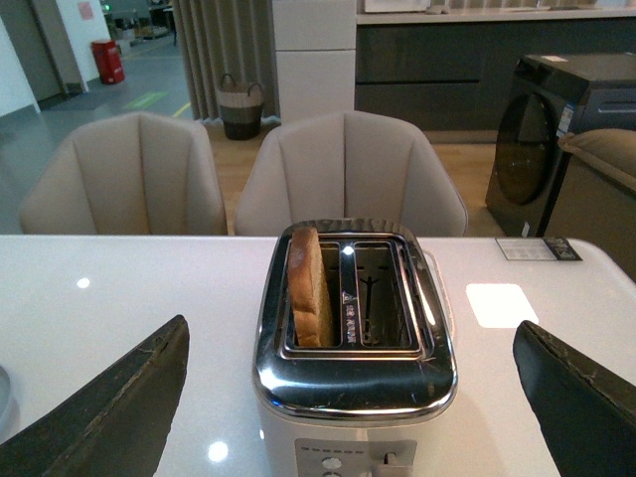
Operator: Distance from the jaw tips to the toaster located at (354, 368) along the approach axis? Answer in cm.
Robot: 11.8 cm from the fingertips.
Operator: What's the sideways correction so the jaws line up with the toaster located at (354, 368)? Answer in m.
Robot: Should be 0.017 m to the right.
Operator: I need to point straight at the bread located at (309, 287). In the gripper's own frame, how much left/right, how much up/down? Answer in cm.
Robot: It's 1.5 cm to the left and 10.9 cm down in the gripper's frame.
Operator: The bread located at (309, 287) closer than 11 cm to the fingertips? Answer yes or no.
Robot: No.
